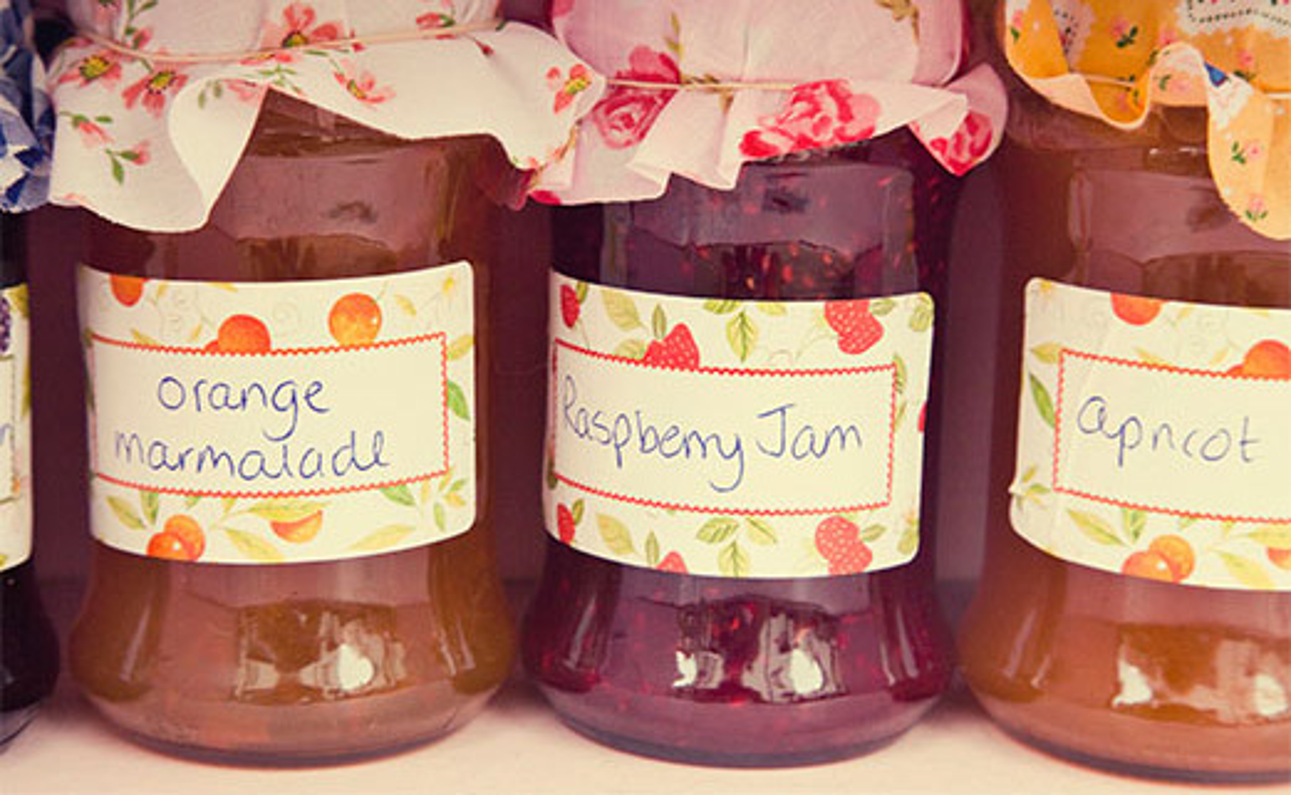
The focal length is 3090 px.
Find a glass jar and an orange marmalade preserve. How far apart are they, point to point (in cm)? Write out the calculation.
Glass jar: at (338, 608), depth ≈ 55.0 cm
Orange marmalade preserve: at (288, 429), depth ≈ 53.6 cm
Gap across the image ≈ 3.3 cm
Depth gap = 55.0 - 53.6 = 1.4 cm
Distance = √(gap across the image² + depth gap²) = √(3.3² + 1.4²) = 3.6 cm
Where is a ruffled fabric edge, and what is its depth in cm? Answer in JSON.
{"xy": [348, 82], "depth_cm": 51.6}
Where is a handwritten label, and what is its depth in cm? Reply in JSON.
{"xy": [281, 417], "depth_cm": 53.6}
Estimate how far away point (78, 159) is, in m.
0.514
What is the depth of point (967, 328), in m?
0.630
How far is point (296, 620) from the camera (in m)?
0.548
